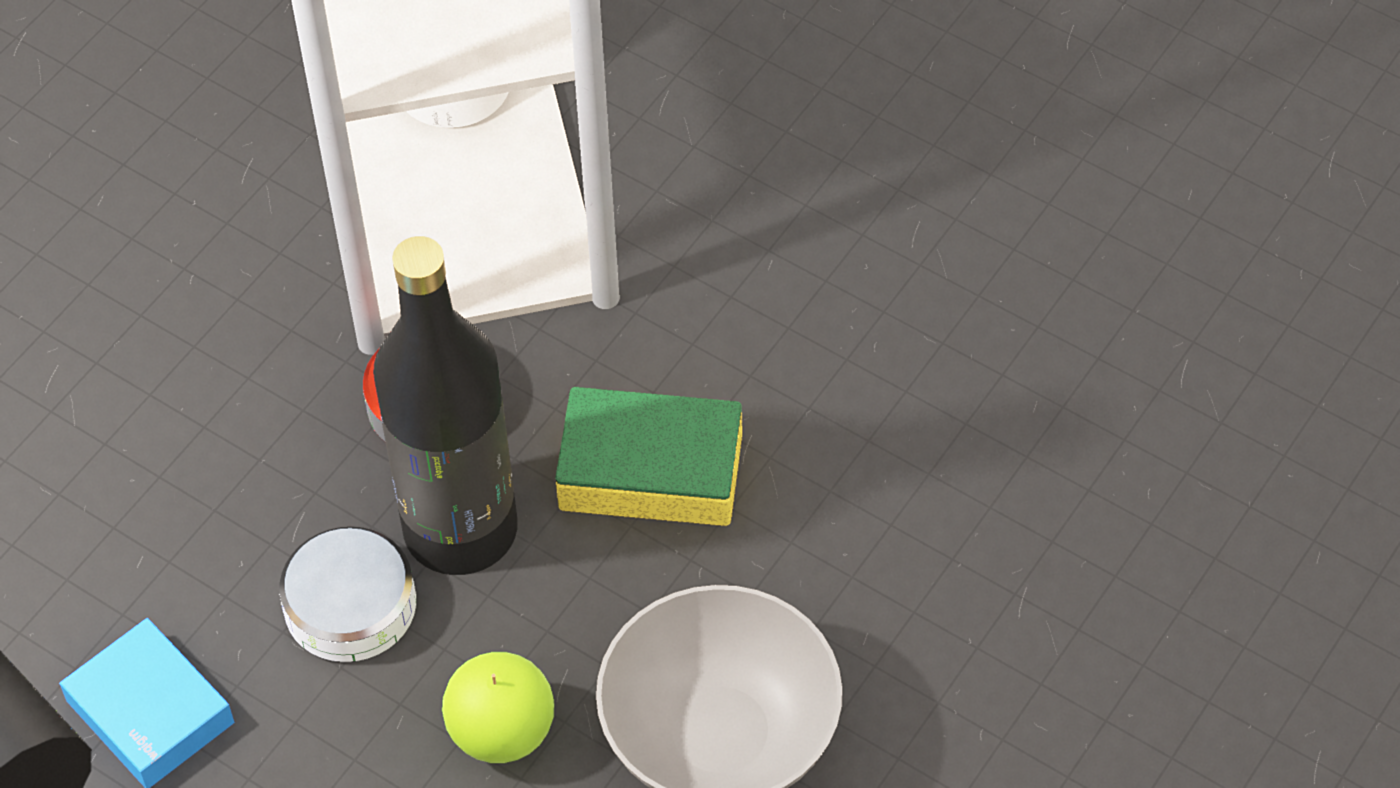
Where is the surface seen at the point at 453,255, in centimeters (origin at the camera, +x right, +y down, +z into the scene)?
(-17.1, -9.6, 215.4)

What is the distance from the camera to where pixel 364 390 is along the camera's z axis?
2066mm

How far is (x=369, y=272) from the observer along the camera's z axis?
2048 mm

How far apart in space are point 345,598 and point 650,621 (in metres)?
0.196

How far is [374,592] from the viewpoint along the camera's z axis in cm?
197.7

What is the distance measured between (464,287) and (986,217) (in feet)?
1.209

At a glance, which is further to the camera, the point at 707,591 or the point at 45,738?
the point at 707,591

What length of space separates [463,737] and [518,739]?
1.35 inches

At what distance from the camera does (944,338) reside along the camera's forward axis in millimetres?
2120

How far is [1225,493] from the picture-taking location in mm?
2048

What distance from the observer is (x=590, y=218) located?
80.89 inches

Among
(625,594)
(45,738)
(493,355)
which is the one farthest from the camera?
(625,594)

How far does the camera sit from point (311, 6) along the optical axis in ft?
5.966

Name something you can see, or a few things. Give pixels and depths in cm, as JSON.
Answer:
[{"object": "bottle", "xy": [443, 423], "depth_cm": 187.2}, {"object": "bowl", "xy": [719, 691], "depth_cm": 196.8}]

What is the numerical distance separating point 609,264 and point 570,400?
4.16 inches

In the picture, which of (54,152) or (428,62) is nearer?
(428,62)

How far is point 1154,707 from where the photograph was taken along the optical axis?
1962mm

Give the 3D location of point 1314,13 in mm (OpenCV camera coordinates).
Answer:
(450, -279, 2273)
